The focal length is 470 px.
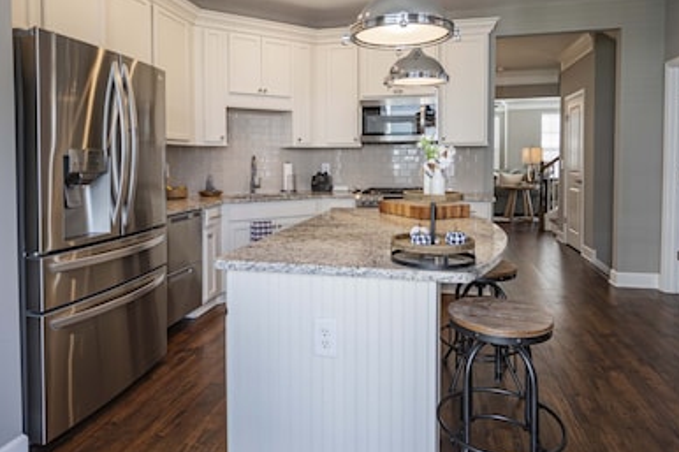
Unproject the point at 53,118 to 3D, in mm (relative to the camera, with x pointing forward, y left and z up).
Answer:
(1941, 1213, 462)

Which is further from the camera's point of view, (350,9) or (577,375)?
(350,9)

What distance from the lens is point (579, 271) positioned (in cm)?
535

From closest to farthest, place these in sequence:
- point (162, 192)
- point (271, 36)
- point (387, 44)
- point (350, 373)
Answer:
point (350, 373) → point (387, 44) → point (162, 192) → point (271, 36)

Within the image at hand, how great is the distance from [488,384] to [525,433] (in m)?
0.51

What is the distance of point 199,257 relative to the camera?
3648mm

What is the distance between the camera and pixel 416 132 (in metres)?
4.62

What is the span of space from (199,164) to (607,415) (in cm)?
365

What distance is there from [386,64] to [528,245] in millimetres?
3920

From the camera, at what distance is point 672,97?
418 cm

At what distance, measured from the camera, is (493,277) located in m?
2.57

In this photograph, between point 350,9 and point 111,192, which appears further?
point 350,9

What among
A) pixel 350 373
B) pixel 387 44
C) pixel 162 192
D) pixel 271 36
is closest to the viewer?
pixel 350 373

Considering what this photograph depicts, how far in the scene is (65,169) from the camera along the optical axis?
6.70ft

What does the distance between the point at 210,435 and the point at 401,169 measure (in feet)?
11.1

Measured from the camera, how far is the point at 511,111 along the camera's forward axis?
470 inches

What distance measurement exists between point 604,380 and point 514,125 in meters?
10.3

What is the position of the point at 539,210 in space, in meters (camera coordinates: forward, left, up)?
(9.57, -4.04, 0.37)

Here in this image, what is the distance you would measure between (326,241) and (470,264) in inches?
26.5

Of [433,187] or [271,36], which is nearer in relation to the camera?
[433,187]

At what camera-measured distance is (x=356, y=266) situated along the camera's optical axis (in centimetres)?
156

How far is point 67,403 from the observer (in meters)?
2.18

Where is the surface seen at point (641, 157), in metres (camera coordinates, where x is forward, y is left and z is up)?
(4.46, -2.88, 0.68)
